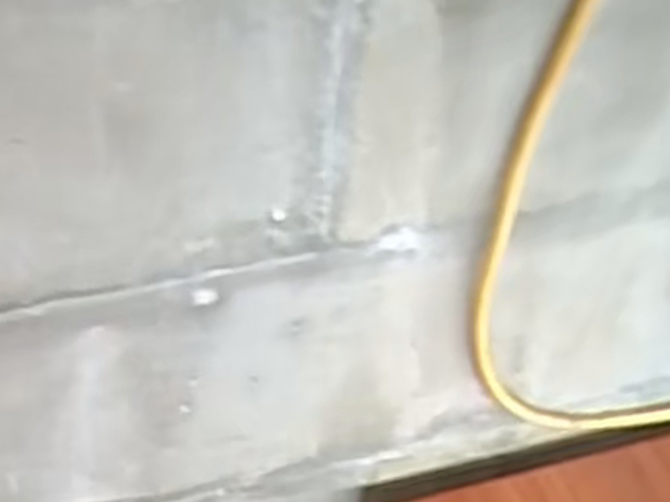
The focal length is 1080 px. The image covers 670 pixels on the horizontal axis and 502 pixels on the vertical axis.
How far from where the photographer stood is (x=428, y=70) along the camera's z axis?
51.9 cm

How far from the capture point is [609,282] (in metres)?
0.689

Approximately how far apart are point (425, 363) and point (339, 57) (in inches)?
9.43

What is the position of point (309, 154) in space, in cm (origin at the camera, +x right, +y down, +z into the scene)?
(-1.3, -4.6, 52.0)

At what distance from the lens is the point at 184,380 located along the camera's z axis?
594 mm

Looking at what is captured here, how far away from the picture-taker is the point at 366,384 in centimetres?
65.9

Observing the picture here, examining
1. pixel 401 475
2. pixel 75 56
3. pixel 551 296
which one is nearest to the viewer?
pixel 75 56

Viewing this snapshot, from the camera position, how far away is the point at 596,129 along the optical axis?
588 mm

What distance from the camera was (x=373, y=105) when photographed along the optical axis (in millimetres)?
519

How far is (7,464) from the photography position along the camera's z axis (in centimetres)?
58.3

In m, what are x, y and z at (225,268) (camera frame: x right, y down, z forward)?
(-0.056, 0.009, 0.552)

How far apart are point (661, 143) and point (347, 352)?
207 millimetres

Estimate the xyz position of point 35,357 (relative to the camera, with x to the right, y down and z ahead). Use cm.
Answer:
(-15.4, 5.4, 54.0)

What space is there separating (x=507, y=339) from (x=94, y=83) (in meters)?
0.333

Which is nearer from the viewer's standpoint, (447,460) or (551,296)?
(551,296)

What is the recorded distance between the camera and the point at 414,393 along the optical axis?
26.95 inches

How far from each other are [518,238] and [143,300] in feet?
0.714

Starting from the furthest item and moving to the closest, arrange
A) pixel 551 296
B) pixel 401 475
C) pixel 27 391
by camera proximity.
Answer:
pixel 401 475 → pixel 551 296 → pixel 27 391

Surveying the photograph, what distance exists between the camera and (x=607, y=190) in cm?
62.7

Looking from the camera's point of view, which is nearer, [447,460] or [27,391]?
[27,391]

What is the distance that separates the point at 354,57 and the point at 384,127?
0.147 feet

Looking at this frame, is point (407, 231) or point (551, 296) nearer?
point (407, 231)

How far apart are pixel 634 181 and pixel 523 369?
0.484 ft
